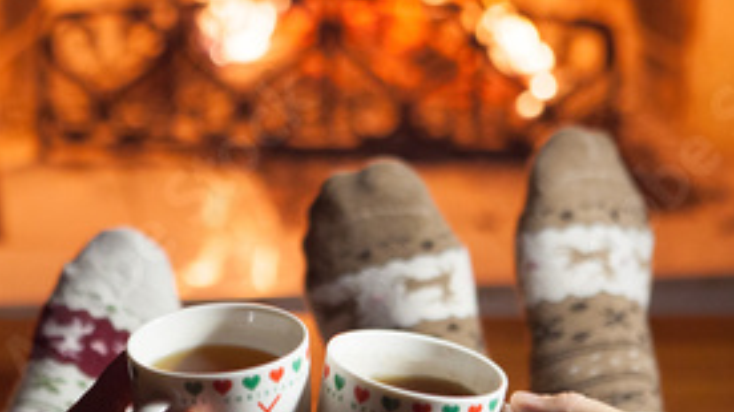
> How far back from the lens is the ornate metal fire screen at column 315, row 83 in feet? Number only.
6.7
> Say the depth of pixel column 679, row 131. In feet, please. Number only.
7.1
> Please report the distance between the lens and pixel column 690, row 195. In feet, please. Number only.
6.5
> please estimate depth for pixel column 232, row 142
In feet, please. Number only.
6.7
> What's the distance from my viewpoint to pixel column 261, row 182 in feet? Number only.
6.6
